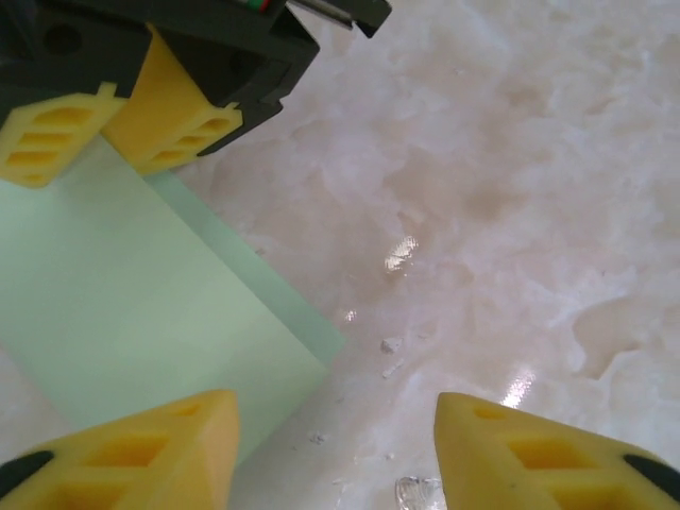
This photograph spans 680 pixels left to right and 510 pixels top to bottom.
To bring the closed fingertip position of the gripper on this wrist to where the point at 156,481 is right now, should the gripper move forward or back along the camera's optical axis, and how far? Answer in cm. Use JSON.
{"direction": "back", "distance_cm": 3.7}

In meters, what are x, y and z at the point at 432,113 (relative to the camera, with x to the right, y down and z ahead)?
(0.051, -0.074, 0.213)

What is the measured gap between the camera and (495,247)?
195mm

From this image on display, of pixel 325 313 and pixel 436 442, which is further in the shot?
pixel 325 313

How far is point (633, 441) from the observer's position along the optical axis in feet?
0.577

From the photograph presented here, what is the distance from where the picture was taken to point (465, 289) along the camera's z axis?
0.615 ft

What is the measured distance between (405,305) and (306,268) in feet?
0.150

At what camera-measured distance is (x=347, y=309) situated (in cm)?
17.9

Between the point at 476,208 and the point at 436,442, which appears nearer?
the point at 436,442

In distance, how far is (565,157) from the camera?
0.705 feet

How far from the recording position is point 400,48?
22.3 cm

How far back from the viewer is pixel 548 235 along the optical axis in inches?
7.88

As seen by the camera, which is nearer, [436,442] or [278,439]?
[436,442]

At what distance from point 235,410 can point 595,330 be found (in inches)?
6.73

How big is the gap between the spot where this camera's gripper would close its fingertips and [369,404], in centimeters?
8.0

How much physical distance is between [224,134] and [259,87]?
30 mm

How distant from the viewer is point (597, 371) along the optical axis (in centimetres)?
18.3

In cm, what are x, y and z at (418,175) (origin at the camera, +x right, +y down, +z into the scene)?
(4.1, -4.0, 20.2)

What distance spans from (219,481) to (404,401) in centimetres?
10.4

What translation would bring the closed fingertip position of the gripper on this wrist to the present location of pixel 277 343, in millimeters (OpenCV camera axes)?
(-17, -10, 26)

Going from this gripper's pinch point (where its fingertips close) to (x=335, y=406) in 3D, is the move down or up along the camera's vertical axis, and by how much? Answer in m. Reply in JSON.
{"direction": "down", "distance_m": 0.025}

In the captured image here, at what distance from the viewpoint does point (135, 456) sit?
0.072m

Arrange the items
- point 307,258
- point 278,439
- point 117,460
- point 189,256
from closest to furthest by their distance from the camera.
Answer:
point 117,460
point 189,256
point 278,439
point 307,258

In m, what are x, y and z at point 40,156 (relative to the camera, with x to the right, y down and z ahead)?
(-0.079, -0.028, 0.112)

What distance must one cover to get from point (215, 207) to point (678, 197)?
235mm

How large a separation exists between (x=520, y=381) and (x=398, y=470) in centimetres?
6.4

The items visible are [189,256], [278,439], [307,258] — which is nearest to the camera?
[189,256]
